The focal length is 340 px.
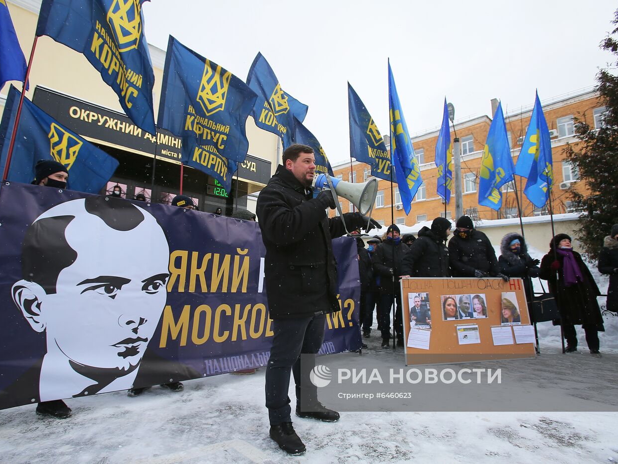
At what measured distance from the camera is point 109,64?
348cm

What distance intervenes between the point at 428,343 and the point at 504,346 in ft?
4.00

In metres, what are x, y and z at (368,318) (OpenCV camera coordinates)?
(1.09, 1.56, 6.31)

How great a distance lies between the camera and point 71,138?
4.05 m

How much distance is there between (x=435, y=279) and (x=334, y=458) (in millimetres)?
3011

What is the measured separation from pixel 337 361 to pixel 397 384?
101 centimetres

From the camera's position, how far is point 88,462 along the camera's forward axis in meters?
1.85

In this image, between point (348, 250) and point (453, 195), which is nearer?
point (348, 250)

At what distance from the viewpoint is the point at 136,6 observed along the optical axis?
3654 mm

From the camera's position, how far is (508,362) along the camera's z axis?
14.6 ft

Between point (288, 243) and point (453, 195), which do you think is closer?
point (288, 243)

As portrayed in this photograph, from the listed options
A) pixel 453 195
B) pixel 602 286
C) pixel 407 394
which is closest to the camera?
pixel 407 394

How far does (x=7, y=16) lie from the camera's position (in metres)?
2.65

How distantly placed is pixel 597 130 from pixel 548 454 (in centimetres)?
953

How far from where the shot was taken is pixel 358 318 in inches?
181

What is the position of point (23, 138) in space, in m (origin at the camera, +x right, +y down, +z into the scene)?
(-3.25, -1.06, 3.84)

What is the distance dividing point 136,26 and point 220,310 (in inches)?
124

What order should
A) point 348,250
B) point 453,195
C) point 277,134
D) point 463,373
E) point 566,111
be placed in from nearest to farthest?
point 463,373 → point 348,250 → point 277,134 → point 566,111 → point 453,195

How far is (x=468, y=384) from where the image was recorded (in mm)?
3422

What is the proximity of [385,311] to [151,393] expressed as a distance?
12.5 ft

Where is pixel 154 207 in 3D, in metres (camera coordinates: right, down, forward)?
(-1.38, -0.22, 3.04)

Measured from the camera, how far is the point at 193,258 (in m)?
3.21

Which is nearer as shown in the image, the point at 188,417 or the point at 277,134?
the point at 188,417
